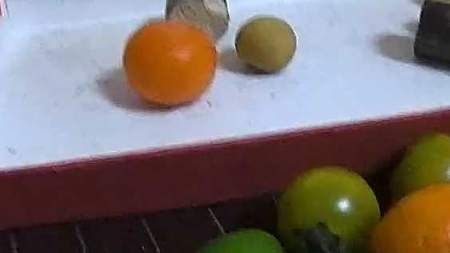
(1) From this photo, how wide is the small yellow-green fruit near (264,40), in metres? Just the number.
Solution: 0.029
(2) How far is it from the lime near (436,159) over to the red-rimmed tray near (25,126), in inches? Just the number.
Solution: 7.1
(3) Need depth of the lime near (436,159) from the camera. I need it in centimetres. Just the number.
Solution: 19.1
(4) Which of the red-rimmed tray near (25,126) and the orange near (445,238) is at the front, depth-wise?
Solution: orange
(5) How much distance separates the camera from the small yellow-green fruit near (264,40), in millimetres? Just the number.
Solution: 285
